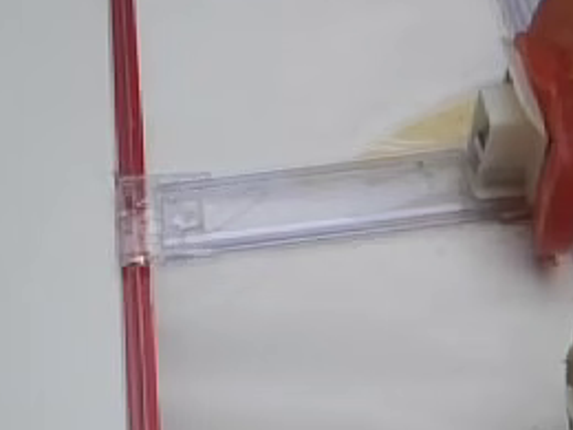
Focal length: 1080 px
Give an estimate of the distance between point (x=318, y=137) and point (x=563, y=387). (in cm) Answer in a sentence. -> The straight-line distance between point (x=318, y=137) and point (x=563, y=387) is 13.7 cm.
what is distance of point (x=247, y=261) to the camera
(in cm) Answer in a sentence. -> In camera coordinates, point (x=247, y=261) has a depth of 39.1 cm.
What depth does the camera see point (x=461, y=375) at, in cm? Answer in a sentence. -> Along the camera's viewing axis, point (x=461, y=375) is 36.1 cm out.
Is it point (x=563, y=387) or point (x=452, y=170) that's farther from the camera? Answer in a sentence. -> Of point (x=563, y=387) and point (x=452, y=170), the more distant from the viewpoint is point (x=452, y=170).
What distance is point (x=318, y=137) from the camera at, in cm? Answer in a sentence. -> From the viewpoint of this photo, point (x=318, y=137) is 42.6 cm away.
What distance is point (x=499, y=409) from the camera at, in cm? Answer in a sentence. -> By my estimate, point (x=499, y=409) is 35.4 cm from the camera.
